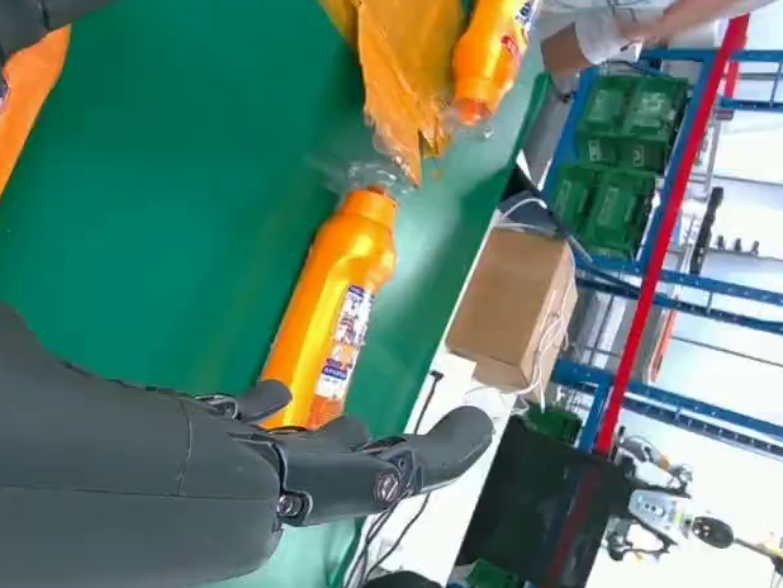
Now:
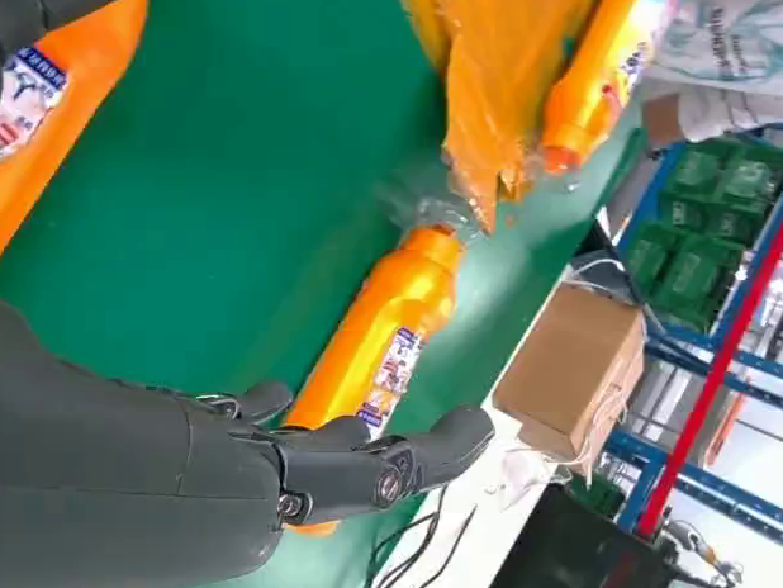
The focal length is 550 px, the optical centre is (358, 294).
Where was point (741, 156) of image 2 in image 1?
[643, 89]
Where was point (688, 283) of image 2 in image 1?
[611, 215]
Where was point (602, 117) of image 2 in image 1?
[506, 65]
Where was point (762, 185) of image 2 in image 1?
[664, 114]
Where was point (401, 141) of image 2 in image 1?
[324, 111]
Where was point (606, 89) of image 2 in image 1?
[505, 39]
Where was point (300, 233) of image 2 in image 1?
[244, 210]
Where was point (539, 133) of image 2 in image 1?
[450, 88]
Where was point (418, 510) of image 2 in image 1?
hidden
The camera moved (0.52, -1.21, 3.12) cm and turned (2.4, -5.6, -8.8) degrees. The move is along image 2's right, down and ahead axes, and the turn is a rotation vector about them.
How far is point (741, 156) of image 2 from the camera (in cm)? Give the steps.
Same point in image 1: (643, 89)
Lens distortion: small
Without the rotation = (643, 89) rotated by (-2.4, 5.6, 8.8) degrees = (739, 155)
Shift in x = 739 - 741 = -2 px, too small to triangulate
Depth ~ 235.4 cm
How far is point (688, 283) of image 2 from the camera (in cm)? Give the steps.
Same point in image 1: (611, 215)
Lens distortion: small
Without the rotation = (611, 215) rotated by (-2.4, 5.6, 8.8) degrees = (686, 281)
Shift in x = 686 - 688 = -2 px, too small to triangulate
Depth ~ 216.8 cm
